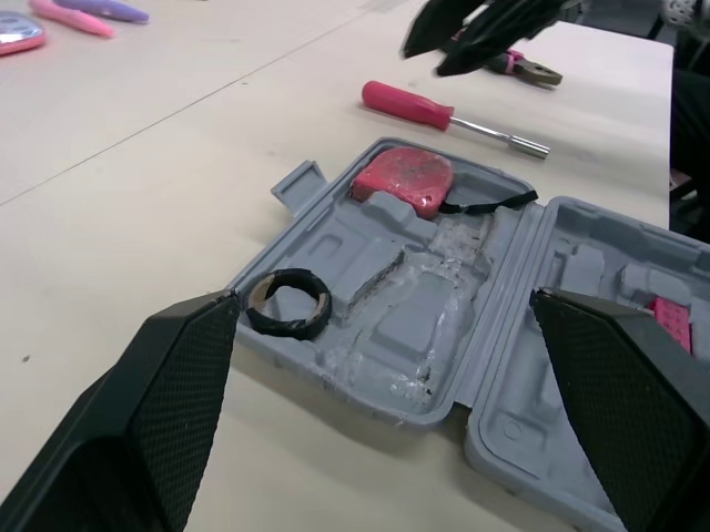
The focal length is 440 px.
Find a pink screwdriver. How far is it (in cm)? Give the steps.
Pixel: (391, 100)
Opposite edges: (362, 91), (548, 153)
Span in the image = sqrt((548 - 362)^2 + (153 - 91)^2) = 196 px
Physical span: about 17.4 cm
Depth = focal length * physical span / span in the image = 440 * 17.4 / 196 = 39.1 cm
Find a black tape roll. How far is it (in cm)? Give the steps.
Pixel: (302, 279)
Opposite edges: (247, 296), (330, 308)
Span in the image = sqrt((330 - 247)^2 + (308 - 296)^2) = 84 px
Physical span: about 4.3 cm
Depth = focal length * physical span / span in the image = 440 * 4.3 / 84 = 22.5 cm
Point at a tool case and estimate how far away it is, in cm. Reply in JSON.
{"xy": [433, 329], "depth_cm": 22.2}
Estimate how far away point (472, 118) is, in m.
0.41
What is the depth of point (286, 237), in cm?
24.5
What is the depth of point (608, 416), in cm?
7.2
